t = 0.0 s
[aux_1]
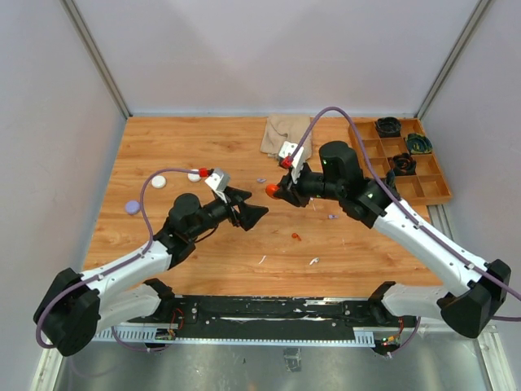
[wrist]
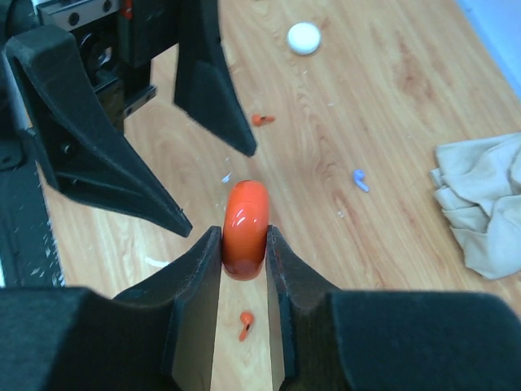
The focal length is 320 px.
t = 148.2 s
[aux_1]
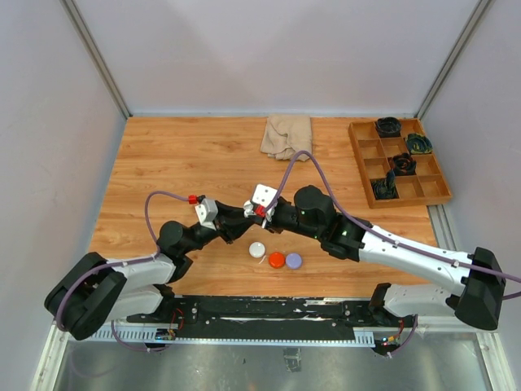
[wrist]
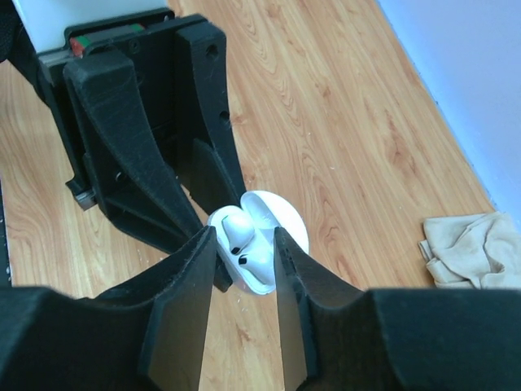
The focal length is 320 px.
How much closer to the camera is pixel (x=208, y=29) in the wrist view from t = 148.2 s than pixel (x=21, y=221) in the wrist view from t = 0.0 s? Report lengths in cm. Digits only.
24.9
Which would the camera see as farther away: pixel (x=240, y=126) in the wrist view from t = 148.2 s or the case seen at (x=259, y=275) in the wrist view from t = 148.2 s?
pixel (x=240, y=126) in the wrist view from t = 148.2 s
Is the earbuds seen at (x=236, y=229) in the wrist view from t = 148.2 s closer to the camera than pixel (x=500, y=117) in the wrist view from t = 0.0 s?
Yes.
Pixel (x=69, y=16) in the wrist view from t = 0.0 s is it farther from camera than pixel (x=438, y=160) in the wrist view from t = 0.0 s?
No.
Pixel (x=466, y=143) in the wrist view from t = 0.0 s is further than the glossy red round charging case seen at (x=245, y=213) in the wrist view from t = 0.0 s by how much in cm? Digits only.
30.6
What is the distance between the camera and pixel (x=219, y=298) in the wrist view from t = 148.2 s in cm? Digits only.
35.7
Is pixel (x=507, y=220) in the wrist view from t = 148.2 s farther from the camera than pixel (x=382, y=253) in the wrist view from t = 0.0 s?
Yes.
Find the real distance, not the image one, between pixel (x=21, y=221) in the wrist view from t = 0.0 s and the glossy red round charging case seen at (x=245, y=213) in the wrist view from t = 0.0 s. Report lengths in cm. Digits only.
38.3
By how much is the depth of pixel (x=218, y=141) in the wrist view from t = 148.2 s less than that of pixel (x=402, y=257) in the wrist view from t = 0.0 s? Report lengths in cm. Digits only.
25.4
